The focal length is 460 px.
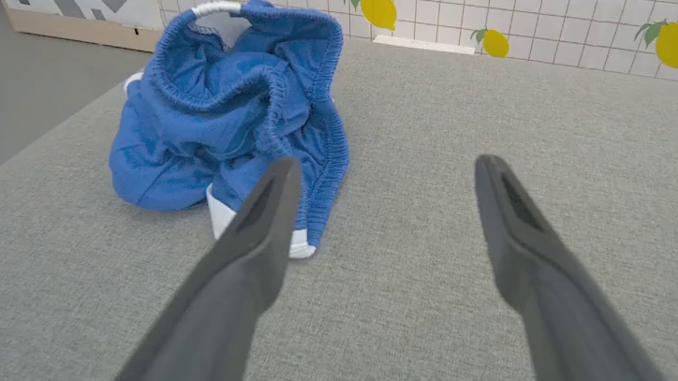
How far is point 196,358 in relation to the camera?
70 mm

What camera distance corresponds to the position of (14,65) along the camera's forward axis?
1237mm

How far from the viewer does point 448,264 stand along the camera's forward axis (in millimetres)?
246

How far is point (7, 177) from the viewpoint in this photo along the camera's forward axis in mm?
344

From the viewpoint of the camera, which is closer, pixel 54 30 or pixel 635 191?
pixel 635 191

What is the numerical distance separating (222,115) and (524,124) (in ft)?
0.716

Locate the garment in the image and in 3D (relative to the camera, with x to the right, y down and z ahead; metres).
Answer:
(230, 108), at (-0.060, -0.046, 0.253)

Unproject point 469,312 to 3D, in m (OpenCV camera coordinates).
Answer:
(0.064, 0.059, 0.227)

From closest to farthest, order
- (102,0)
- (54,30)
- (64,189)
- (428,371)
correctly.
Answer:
(428,371)
(64,189)
(102,0)
(54,30)

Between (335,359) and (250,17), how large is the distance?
0.187 metres

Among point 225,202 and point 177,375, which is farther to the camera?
point 225,202

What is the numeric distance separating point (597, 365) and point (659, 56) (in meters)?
0.972

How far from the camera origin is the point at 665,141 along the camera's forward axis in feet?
1.024

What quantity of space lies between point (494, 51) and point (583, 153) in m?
0.668

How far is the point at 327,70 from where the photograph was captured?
0.267 meters

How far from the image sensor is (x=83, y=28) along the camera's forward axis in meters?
1.249

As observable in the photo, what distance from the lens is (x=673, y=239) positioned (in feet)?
0.810

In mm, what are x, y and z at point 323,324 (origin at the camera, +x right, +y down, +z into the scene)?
(-7, 64, 230)
